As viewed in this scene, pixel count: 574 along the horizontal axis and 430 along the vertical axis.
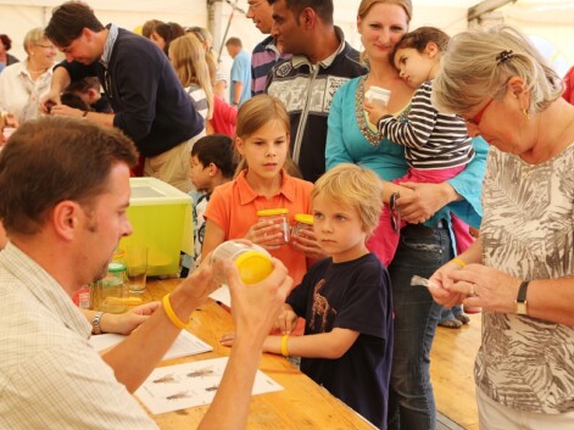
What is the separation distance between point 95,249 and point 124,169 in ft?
0.48

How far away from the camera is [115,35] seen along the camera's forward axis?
365 centimetres

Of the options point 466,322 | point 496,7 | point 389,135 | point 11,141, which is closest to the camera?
point 11,141

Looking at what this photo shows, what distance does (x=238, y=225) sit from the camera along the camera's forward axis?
8.36 ft

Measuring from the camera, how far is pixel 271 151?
2544mm

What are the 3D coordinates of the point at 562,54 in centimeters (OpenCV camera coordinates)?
(365, -213, 898)

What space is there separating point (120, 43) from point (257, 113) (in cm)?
145

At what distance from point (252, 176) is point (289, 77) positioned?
563mm

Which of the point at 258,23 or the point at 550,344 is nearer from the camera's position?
the point at 550,344

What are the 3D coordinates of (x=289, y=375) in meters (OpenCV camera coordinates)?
(0.01, 0.45, 1.87)

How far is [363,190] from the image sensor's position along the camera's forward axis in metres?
2.18

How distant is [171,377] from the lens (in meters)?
1.82

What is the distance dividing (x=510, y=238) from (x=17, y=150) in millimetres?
1123

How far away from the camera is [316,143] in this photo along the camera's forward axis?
2864mm

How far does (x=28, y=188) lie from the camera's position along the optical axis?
1.08 meters

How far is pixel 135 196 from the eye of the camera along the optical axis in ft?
9.94

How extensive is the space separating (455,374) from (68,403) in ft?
10.6

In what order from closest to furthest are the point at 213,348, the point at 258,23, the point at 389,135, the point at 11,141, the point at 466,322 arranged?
1. the point at 11,141
2. the point at 213,348
3. the point at 389,135
4. the point at 258,23
5. the point at 466,322

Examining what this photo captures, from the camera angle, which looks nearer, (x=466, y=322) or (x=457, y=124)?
(x=457, y=124)

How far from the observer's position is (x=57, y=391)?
974mm

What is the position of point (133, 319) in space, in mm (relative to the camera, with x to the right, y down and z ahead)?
(-485, 331, 2114)

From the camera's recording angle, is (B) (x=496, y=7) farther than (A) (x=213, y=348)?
Yes

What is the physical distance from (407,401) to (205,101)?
276 centimetres
